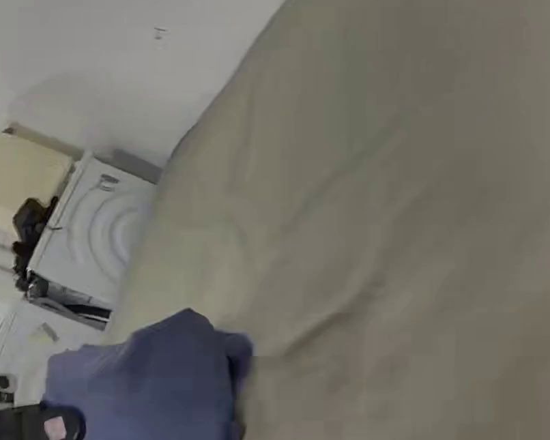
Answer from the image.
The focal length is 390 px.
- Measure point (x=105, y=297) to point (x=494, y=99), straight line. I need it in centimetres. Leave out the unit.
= 129.2
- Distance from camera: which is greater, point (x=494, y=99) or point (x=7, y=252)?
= point (x=7, y=252)
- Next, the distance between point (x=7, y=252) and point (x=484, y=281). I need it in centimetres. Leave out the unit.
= 233.3
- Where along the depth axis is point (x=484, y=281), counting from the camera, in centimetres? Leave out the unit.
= 13.0
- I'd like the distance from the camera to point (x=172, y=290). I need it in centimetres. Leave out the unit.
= 50.4
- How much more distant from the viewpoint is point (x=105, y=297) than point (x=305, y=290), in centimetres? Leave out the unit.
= 98.8
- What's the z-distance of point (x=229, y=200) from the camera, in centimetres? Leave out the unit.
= 45.6
